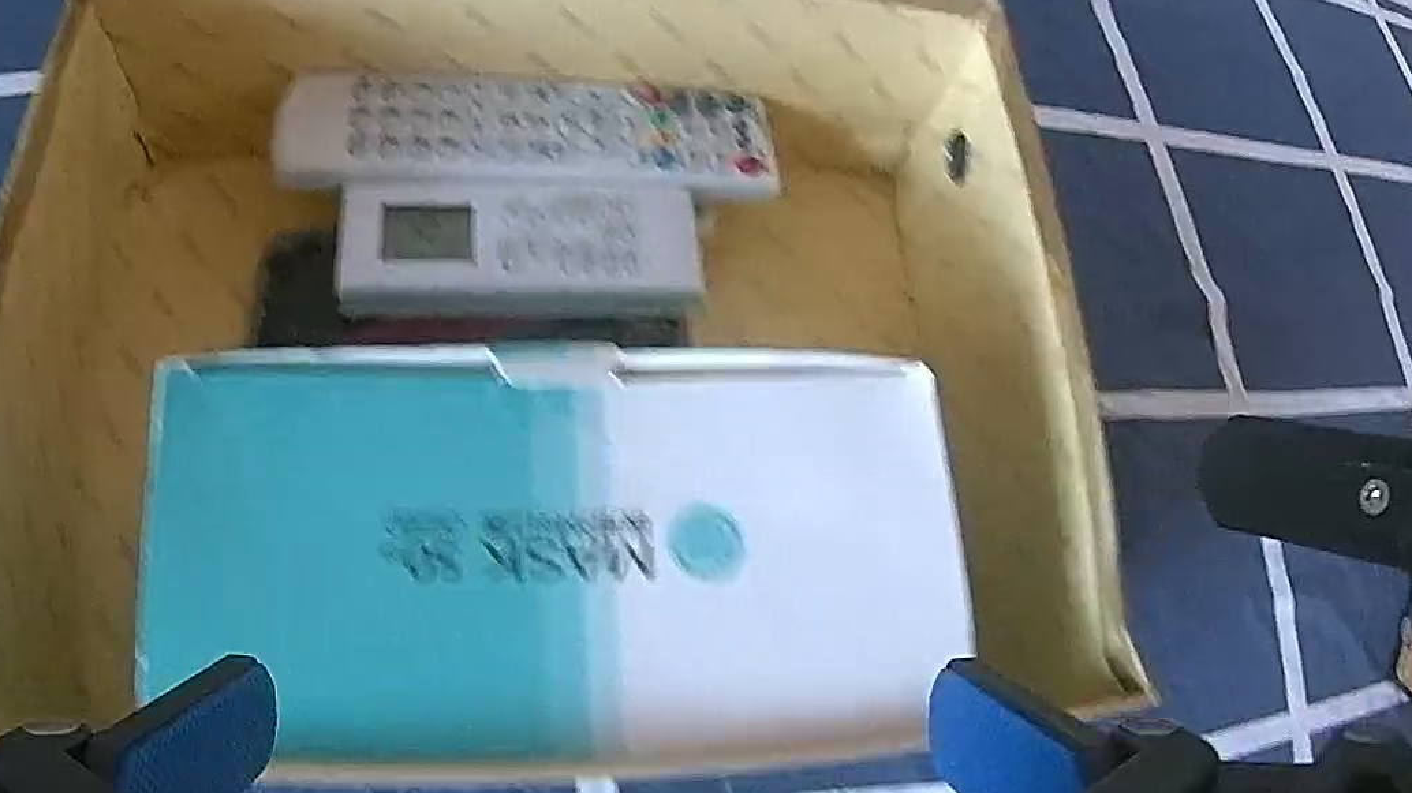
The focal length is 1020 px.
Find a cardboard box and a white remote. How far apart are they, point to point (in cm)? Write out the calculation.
Cardboard box: pixel (144, 204), depth: about 36.0 cm
White remote: pixel (340, 123), depth: about 33.0 cm
Difference in the image plane: about 8.9 cm
Depth difference = 36.0 - 33.0 = 3.0 cm
Straight-line distance = sqrt(difference in the image plane^2 + depth difference^2) = sqrt(8.9^2 + 3.0^2) = 9.4 cm
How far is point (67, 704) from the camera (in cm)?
28.4
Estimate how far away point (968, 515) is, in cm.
33.8
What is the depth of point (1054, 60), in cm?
45.7
